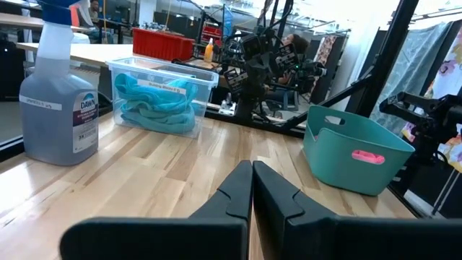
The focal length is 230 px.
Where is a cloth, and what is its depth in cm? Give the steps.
Pixel: (157, 109)
Edges: (126, 101), (194, 108)
Span in pixels = √((194 − 126)² + (108 − 101)²) = 68 px
Physical span ≈ 15.9 cm
Depth = focal length × physical span ÷ span in pixels = 230 × 15.9 ÷ 68 = 53.8 cm
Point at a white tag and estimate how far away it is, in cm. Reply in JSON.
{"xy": [47, 105], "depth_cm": 34.0}
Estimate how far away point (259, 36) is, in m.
0.592
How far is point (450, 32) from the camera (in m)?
2.192
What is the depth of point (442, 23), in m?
2.281
